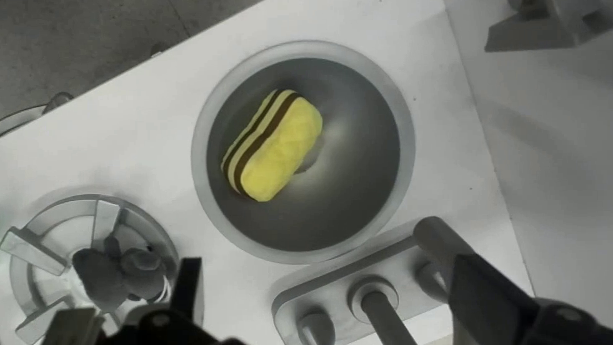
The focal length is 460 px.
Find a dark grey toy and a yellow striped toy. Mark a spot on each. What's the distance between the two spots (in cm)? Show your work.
Dark grey toy: pixel (116, 277), depth ≈ 32.8 cm
Yellow striped toy: pixel (279, 147), depth ≈ 34.8 cm
Difference in the image plane ≈ 15.2 cm
Depth difference = 34.8 − 32.8 = 2.0 cm
Straight-line distance = √(difference in the image plane² + depth difference²) = √(15.2² + 2.0²) = 15.3 cm
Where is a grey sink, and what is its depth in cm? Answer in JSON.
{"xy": [400, 147], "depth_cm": 35.1}
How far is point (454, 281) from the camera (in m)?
0.162
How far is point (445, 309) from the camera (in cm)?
40.3
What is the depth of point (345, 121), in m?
0.355
